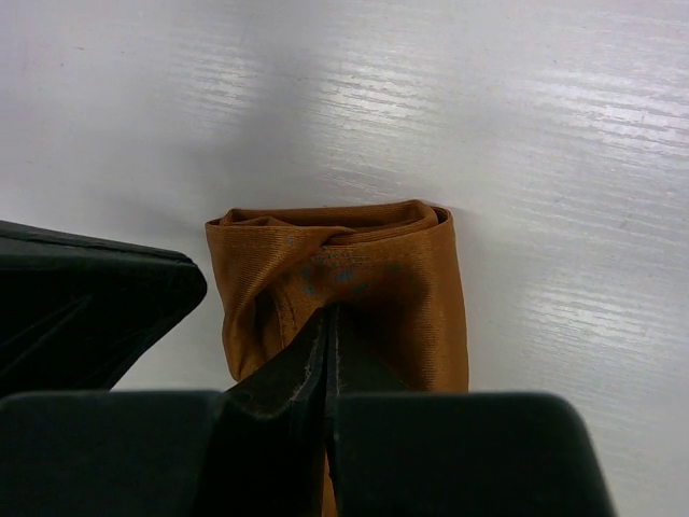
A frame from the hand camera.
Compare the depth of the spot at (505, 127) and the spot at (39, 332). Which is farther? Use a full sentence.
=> In terms of distance to the camera, between the spot at (505, 127) and the spot at (39, 332) the larger belongs to the spot at (505, 127).
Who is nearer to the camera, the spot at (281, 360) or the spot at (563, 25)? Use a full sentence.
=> In the comparison between the spot at (281, 360) and the spot at (563, 25), the closer to the camera is the spot at (281, 360).
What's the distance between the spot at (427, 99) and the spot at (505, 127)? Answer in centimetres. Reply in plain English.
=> Straight-line distance, the spot at (427, 99) to the spot at (505, 127): 2.6 centimetres.
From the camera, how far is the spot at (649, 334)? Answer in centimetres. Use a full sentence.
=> The spot at (649, 334) appears at a camera distance of 13.7 centimetres.
